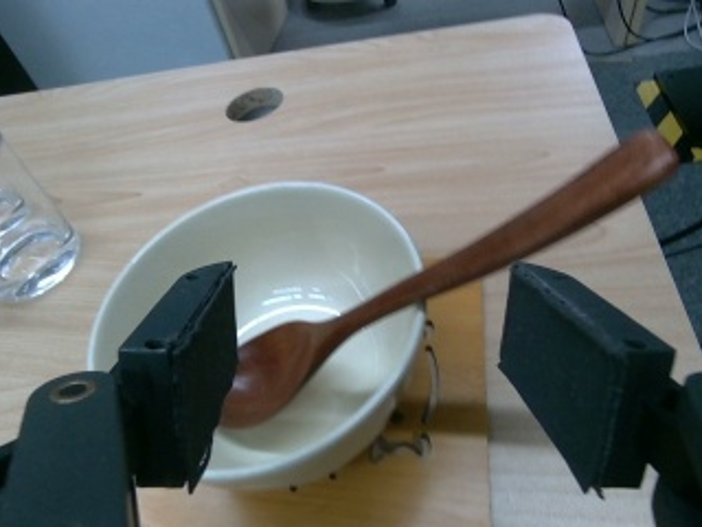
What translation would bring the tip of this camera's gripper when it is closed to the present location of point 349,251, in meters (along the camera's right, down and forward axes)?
(-0.004, -0.012, 0.090)

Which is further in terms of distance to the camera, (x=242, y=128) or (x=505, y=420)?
(x=242, y=128)

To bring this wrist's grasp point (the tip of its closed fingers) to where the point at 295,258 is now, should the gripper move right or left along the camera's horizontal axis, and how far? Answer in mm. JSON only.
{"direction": "left", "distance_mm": 29}

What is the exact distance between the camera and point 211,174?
13.26 inches

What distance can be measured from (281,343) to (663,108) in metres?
1.330

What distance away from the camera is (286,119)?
0.364m

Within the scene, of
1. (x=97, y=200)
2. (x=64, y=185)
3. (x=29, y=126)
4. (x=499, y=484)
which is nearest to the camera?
(x=499, y=484)

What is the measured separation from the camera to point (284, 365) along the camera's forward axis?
0.606ft

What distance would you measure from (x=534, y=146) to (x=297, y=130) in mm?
164

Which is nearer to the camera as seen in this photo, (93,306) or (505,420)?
(505,420)

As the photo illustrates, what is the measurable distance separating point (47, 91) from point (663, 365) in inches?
23.58

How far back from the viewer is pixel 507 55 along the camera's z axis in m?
0.361

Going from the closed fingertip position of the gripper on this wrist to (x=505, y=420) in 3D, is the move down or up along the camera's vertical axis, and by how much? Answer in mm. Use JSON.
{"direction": "down", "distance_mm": 56}

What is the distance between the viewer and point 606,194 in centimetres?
11.6

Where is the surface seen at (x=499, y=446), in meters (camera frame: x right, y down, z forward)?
(0.057, 0.070, 0.185)

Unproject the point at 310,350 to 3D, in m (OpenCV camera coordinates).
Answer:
(-0.015, 0.032, 0.175)

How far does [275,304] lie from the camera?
22.3cm

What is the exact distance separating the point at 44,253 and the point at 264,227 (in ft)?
0.543

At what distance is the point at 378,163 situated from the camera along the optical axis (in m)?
0.308

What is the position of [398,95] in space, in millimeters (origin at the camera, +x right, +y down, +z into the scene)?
(35, -125, 355)

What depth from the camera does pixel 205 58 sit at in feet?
5.069

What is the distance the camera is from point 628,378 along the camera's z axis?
67 mm

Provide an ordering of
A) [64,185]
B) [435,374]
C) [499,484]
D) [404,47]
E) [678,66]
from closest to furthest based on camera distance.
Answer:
[499,484]
[435,374]
[64,185]
[404,47]
[678,66]

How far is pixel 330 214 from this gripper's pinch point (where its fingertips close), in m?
0.091

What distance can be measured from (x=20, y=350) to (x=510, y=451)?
26.3 cm

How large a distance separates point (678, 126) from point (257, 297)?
125.3 centimetres
